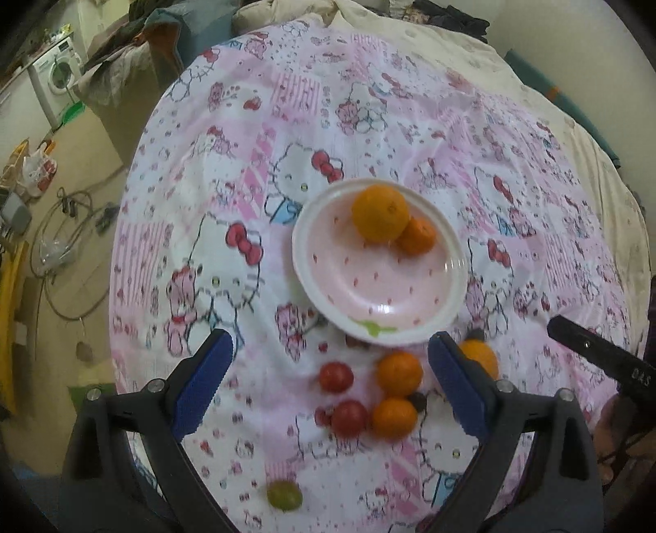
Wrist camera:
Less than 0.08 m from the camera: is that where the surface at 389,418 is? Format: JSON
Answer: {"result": false}
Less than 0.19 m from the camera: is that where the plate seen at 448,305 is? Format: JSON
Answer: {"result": false}
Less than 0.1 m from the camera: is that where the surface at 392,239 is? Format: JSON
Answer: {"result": false}
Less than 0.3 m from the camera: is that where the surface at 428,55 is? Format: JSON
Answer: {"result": false}
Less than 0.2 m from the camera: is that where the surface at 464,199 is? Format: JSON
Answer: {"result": false}
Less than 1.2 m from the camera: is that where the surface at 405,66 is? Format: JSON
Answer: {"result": true}
